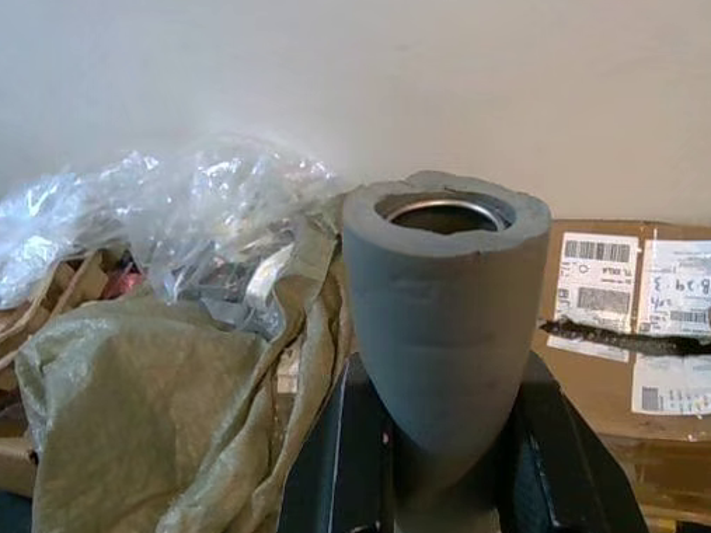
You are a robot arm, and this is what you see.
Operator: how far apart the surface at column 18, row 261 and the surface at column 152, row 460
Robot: 45.2 centimeters
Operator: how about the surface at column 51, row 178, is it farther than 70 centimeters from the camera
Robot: yes
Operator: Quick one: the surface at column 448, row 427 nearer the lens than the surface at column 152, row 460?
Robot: yes
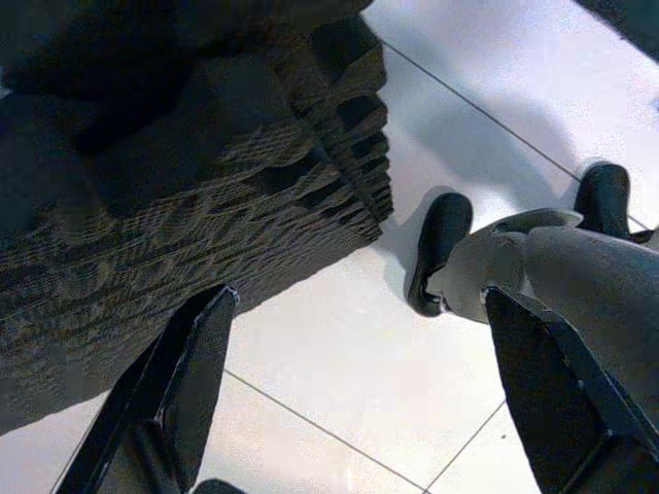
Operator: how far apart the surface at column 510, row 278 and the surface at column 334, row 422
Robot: 50.5 centimeters
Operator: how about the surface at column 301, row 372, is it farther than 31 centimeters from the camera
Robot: yes
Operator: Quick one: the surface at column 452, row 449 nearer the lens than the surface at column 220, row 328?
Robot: no
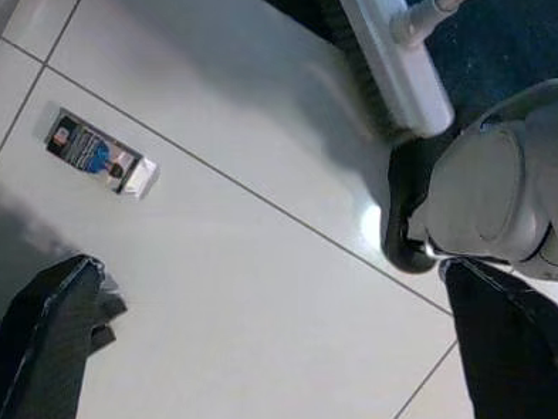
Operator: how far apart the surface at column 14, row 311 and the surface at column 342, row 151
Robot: 58.6 centimeters
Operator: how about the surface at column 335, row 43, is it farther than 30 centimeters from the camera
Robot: yes
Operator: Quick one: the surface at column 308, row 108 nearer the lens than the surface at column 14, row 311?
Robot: no
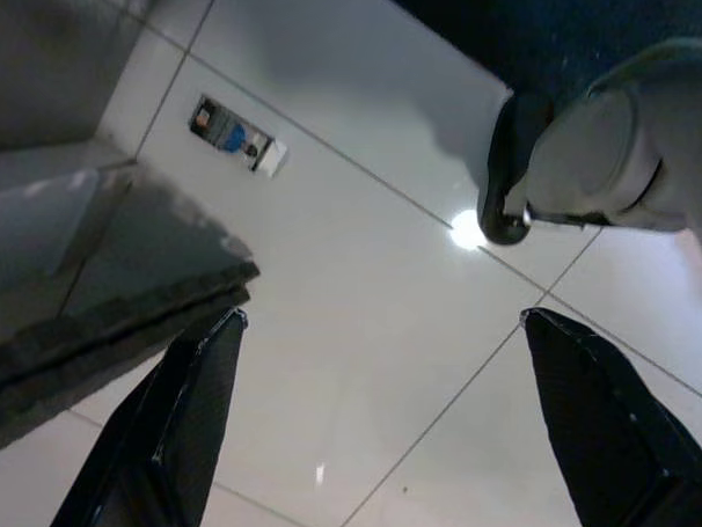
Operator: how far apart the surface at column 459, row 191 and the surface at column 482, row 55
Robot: 16.9 centimeters
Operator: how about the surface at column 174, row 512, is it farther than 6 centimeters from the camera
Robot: yes
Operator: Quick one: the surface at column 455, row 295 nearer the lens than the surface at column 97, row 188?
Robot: no
